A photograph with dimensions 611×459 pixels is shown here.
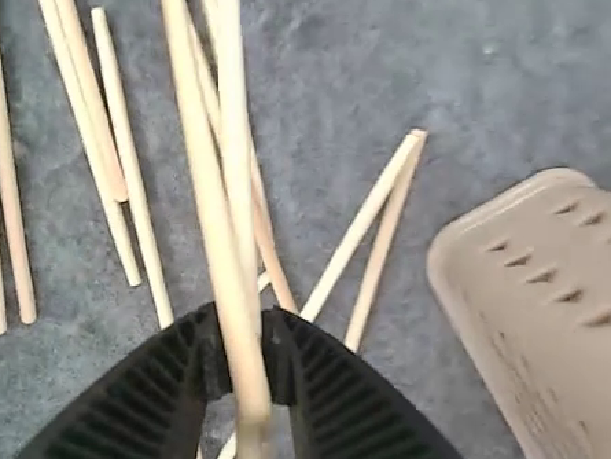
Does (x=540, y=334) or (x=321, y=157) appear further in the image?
(x=321, y=157)

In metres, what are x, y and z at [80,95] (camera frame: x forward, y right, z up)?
(0.210, -0.077, 0.046)

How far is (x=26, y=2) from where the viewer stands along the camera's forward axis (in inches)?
8.11

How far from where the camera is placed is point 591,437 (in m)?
0.140

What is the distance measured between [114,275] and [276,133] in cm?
8.2

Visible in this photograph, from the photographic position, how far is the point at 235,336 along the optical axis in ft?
0.398

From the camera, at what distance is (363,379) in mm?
107

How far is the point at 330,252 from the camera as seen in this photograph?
242 millimetres

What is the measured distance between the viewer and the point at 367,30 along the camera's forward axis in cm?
22.0

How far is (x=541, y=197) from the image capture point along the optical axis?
0.234m

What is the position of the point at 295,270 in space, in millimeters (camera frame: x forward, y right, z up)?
(243, -4, -16)

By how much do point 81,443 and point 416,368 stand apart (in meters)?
0.192

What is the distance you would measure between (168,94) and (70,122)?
3.6cm

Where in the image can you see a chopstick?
(206, 166)

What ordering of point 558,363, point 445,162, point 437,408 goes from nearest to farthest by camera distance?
point 558,363, point 445,162, point 437,408

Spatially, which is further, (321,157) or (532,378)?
(321,157)

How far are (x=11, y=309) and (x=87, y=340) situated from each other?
0.030 metres

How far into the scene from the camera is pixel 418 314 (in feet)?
0.835
